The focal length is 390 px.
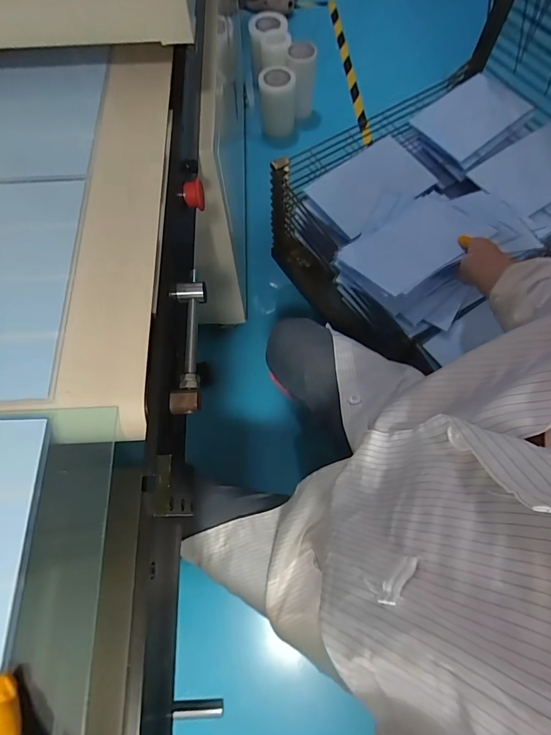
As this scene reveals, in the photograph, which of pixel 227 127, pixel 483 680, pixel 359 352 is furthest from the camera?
pixel 227 127

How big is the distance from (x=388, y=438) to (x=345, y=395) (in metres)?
0.235

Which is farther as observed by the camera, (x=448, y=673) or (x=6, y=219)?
(x=6, y=219)

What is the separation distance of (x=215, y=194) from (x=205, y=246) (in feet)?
0.445

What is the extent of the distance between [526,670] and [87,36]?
2.226 feet

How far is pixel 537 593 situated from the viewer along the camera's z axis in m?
0.165

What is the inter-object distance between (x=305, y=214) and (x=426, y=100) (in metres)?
0.497

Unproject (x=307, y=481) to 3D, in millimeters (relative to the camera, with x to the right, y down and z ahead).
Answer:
(40, 140, 473)

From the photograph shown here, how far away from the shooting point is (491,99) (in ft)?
3.343

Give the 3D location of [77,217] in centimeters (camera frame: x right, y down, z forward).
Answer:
(-22.3, -17.0, 43.6)

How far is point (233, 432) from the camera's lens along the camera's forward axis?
121.2 centimetres

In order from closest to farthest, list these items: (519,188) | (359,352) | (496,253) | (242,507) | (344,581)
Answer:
(344,581)
(242,507)
(359,352)
(496,253)
(519,188)

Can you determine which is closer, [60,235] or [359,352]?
[60,235]

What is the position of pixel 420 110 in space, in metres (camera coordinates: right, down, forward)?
(0.392, -0.694, 1.039)

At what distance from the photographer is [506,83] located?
40.79 inches

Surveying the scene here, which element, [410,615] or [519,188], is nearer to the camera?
[410,615]

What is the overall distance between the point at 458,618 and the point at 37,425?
0.349 meters

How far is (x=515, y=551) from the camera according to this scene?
0.181 meters

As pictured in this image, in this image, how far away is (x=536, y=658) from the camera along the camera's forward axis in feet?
0.488

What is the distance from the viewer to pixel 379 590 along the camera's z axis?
221 mm

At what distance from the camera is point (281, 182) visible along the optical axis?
0.964 metres

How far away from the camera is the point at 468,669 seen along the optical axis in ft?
0.527
